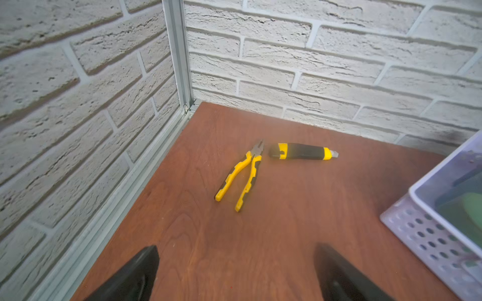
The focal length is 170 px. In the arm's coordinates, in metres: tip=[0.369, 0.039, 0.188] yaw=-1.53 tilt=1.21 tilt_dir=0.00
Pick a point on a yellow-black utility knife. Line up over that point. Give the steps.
Yellow-black utility knife: pixel (282, 151)
Where the gripper would land: (224, 290)
Gap right in the picture: about 0.112 m
Gap up in the picture: about 0.225 m
Picture right, in the arm's axes = (cos(yaw), sin(yaw)) = (cos(-1.53), sin(-1.53)) = (0.041, -0.999)
Picture up, in the arm's axes = (-sin(yaw), cos(yaw)) = (0.999, 0.041)
Move = gap right * picture right + gap up * picture up = 0.112 * (0.041, -0.999) + 0.225 * (0.999, 0.041) = (0.229, -0.103) m
Target = tip + move = (0.369, 0.039) + (0.229, -0.103) = (0.598, -0.064) m
Distance to move = sqrt(0.229^2 + (-0.103)^2) = 0.251 m
Lined up already (within 0.02 m)? 0.251 >= 0.02, so no
